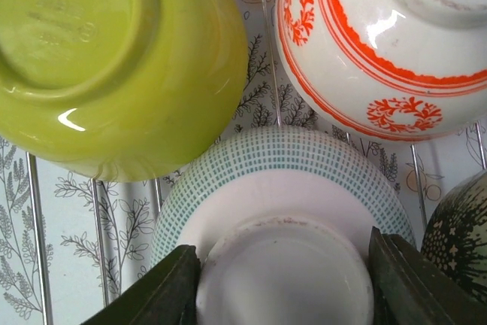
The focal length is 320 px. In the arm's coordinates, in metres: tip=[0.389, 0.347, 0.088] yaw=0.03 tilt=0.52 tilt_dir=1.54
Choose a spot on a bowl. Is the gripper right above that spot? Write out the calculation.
Bowl: at (412, 41)
Where the gripper would land: (279, 262)
Gap right in the picture ≈ 0.042 m
Gap up in the picture ≈ 0.067 m
Picture right, in the arm's axes = (cos(yaw), sin(yaw)) = (cos(0.03), sin(0.03)) = (1.000, 0.030)
Picture up, in the arm's axes = (-sin(yaw), cos(yaw)) = (-0.030, 1.000)
Move = gap right × picture right + gap up × picture up = 0.042 × (1.000, 0.030) + 0.067 × (-0.030, 1.000) = (0.040, 0.068) m
New position = tip + move = (0.389, 0.347) + (0.040, 0.068) = (0.429, 0.415) m
Length of the move = √(0.040² + 0.068²) = 0.079 m
Lined up (within 0.02 m)? 0.079 ≥ 0.02, so no
